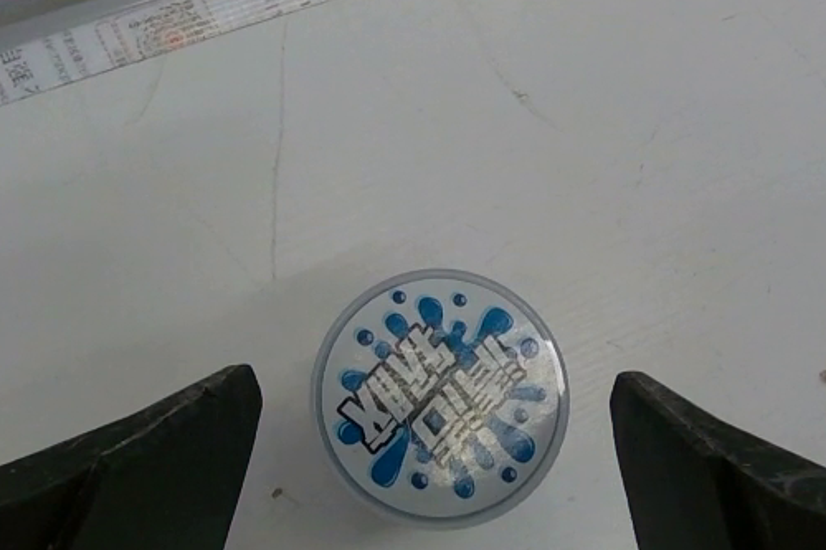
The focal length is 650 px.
the blue-lidded jar measured width (metres)	0.061
